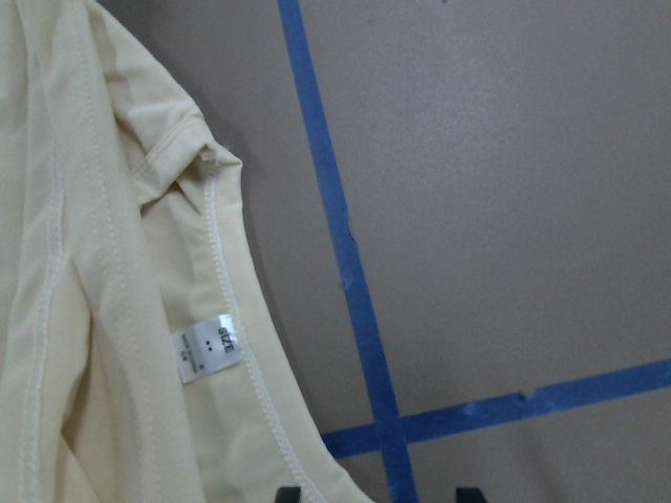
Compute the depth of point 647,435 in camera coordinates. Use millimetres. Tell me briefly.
The distance between the lens and point 647,435 is 179 millimetres.
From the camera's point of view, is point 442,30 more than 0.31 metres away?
No
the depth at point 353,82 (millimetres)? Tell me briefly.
Point 353,82 appears at a camera distance of 225 millimetres.
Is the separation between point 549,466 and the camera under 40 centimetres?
Yes
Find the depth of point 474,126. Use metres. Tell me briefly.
Point 474,126 appears at a camera distance of 0.216 metres.
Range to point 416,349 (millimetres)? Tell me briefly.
The z-distance from the camera to point 416,349 is 191 millimetres.
